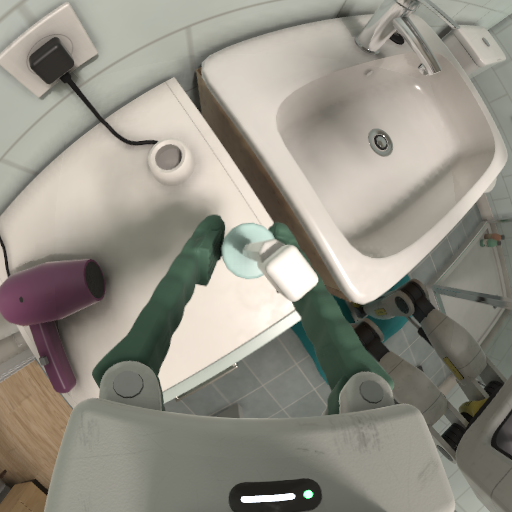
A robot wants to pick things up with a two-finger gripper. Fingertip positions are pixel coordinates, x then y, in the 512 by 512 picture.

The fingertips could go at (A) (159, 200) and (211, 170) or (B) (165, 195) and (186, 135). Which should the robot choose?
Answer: B

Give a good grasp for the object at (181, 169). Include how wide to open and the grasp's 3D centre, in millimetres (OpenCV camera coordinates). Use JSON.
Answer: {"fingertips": [[148, 180], [198, 149]], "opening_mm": 76, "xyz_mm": [-106, -117, 304]}

